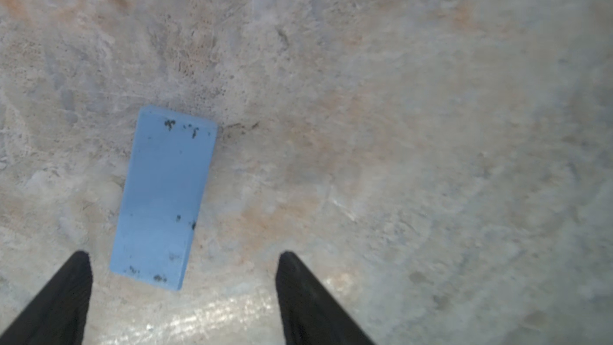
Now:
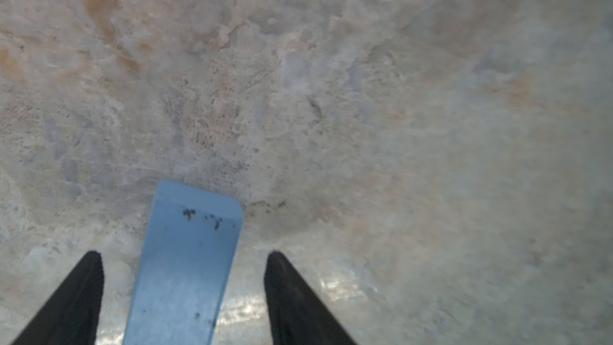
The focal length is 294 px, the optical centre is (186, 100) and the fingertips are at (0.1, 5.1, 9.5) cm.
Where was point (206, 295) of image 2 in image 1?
[186, 200]
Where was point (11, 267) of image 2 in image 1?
[15, 191]
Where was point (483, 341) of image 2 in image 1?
[440, 250]
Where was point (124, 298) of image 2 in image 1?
[115, 217]
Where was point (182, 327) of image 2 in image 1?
[165, 229]
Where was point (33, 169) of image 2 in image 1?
[36, 99]
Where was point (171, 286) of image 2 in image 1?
[154, 194]
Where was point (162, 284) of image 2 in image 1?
[146, 194]
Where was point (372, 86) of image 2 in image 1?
[332, 15]
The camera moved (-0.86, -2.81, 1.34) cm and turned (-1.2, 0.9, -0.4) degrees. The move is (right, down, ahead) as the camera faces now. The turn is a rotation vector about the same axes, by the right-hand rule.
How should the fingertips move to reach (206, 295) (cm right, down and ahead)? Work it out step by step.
Match in image 1: (186, 200)
Lens distortion: small
Corrected for the turn = (186, 200) rotated by (1.2, -0.9, 0.4) degrees = (181, 193)
Disparity in y = 193 - 295 = -102 px
Pixels from centre = 193 - 100 = 93 px
Depth = (focal length * move down - pixels from centre * move ahead) / disparity = (294 * (-2.81) - 93 * 1.34) / (-102) = (-826.14 - 124.62) / (-102) = -950.76 / (-102) = 9.3 cm
Right of the camera: about 0.6 cm
Down from the camera: about 5.8 cm
From the fingertips = (right, down, depth) - fingertips = (0.6, 5.8, 9.3) - (0.1, 5.1, 9.5) = (0.5, 0.7, -0.2) cm
Between the fingers? yes
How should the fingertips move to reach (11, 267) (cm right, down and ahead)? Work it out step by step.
Match in image 1: (15, 191)
Lens distortion: small
Corrected for the turn = (15, 191) rotated by (1.2, -0.9, 0.4) degrees = (9, 184)
Disparity in y = 184 - 267 = -83 px
Pixels from centre = 184 - 100 = 84 px
Depth = (focal length * move down - pixels from centre * move ahead) / disparity = (294 * (-2.81) - 84 * 1.34) / (-83) = (-826.14 - 112.56) / (-83) = -938.7 / (-83) = 11.3 cm
Right of the camera: about -6.7 cm
Down from the camera: about 6.0 cm
From the fingertips = (right, down, depth) - fingertips = (-6.7, 6.0, 11.3) - (0.1, 5.1, 9.5) = (-6.8, 0.9, 1.8) cm
Between the fingers? no
